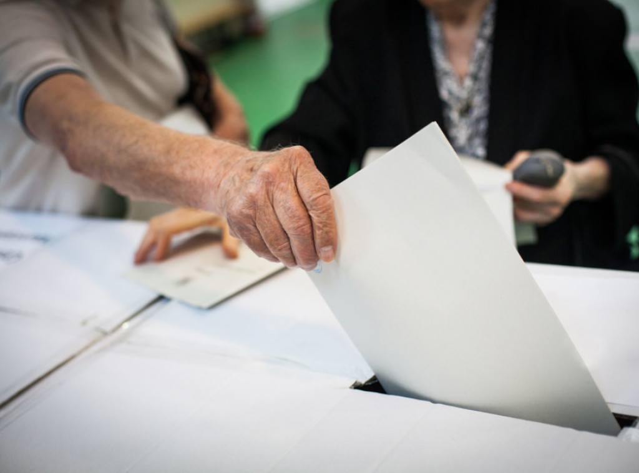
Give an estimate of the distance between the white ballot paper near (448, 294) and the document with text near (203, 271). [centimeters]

Estimated: 36.9 cm.

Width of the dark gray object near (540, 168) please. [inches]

Looks like 2.5 in.

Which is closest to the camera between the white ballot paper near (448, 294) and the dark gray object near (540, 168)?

It looks like the white ballot paper is nearer.

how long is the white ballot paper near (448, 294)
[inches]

I'd put the white ballot paper near (448, 294) at 11.8 in.

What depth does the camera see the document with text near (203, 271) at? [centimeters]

89.0 cm or so.

